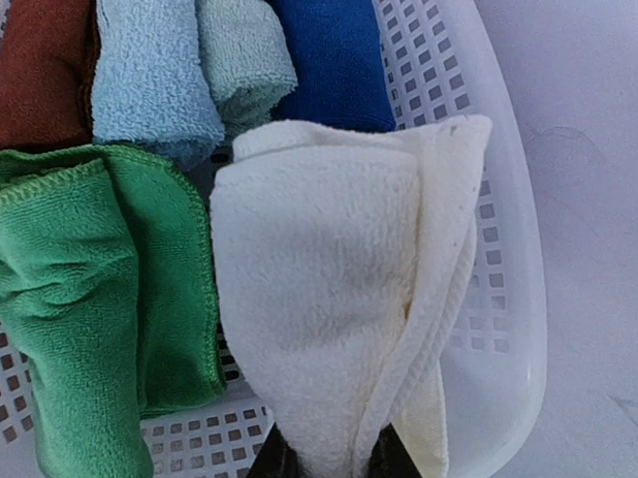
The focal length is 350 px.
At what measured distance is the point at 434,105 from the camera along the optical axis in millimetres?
158

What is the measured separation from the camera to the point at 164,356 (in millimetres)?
158

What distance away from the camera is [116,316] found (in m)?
0.122

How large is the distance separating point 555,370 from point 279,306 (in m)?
0.189

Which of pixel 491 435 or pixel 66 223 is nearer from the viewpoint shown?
pixel 66 223

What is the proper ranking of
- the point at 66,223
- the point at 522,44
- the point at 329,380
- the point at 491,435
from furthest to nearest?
the point at 522,44 > the point at 491,435 > the point at 66,223 > the point at 329,380

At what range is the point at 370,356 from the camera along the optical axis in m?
0.069

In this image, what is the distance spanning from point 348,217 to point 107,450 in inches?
4.81

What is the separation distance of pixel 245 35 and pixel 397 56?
0.272 ft

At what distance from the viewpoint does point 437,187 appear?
70 mm

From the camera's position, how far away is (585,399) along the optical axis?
0.147 m

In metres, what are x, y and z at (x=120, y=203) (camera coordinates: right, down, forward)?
(-0.084, -0.015, 0.132)

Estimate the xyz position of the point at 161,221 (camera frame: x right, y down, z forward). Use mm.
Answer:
(-69, -8, 143)

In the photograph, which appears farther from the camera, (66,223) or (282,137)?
(66,223)

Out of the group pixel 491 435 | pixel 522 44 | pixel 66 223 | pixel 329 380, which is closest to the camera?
pixel 329 380

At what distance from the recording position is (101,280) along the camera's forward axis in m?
0.125

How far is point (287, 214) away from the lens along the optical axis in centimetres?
6.9

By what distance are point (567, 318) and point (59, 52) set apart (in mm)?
294

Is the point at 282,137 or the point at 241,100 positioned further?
the point at 241,100

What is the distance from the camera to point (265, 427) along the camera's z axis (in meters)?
0.156

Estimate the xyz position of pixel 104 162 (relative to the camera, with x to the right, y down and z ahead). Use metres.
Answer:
(-0.085, -0.030, 0.118)

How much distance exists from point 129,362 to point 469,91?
189mm

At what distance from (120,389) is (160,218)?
0.074 metres
